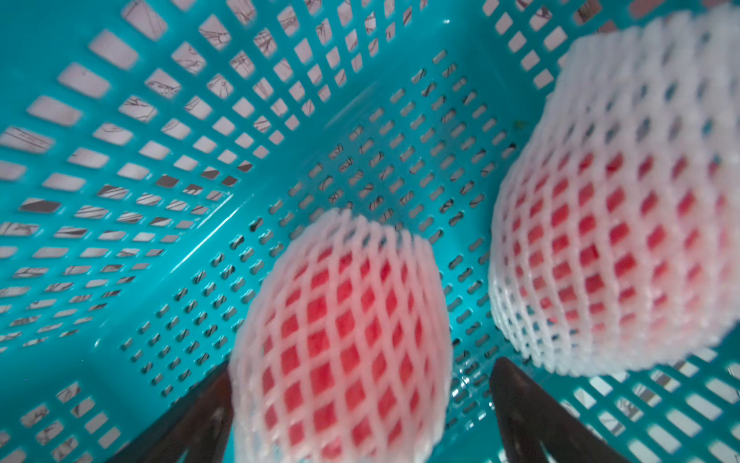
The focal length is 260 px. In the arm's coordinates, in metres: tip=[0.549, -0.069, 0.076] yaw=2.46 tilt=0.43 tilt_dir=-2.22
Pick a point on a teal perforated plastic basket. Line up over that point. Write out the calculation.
Teal perforated plastic basket: pixel (196, 121)
Going straight down, the gripper lands at: (366, 315)
Offset right in the picture ~ -0.061 m
Offset up in the picture ~ 0.086 m
Picture right, in the arm's axes = (cos(yaw), sin(yaw)) = (cos(2.46), sin(2.46)) = (-0.777, 0.630)
Picture up, in the arm's axes = (-sin(yaw), cos(yaw)) = (-0.630, -0.777)
Move = offset right * picture right + offset up * picture up = -0.061 * (-0.777, 0.630) + 0.086 * (-0.630, -0.777) = (-0.007, -0.105) m
Goal = tip + move = (0.549, -0.069) + (-0.007, -0.105) = (0.542, -0.174) m
Distance to move = sqrt((-0.007)**2 + (-0.105)**2) = 0.105 m
Lined up before moving (within 0.02 m)? 0.105 >= 0.02, so no
